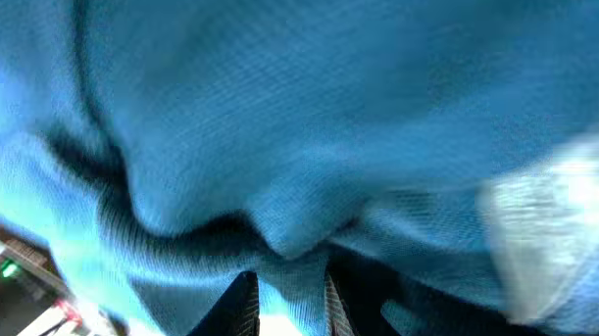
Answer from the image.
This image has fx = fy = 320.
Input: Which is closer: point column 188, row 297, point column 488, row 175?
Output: point column 488, row 175
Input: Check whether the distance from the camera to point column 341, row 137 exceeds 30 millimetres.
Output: yes
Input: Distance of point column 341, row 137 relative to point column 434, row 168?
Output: around 21 millimetres
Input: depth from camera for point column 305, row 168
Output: around 77 millimetres
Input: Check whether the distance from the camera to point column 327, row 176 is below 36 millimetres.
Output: no
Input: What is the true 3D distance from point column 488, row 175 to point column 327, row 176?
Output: around 35 millimetres
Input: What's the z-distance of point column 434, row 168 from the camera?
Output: around 69 millimetres
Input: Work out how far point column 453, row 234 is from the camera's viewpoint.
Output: around 75 millimetres
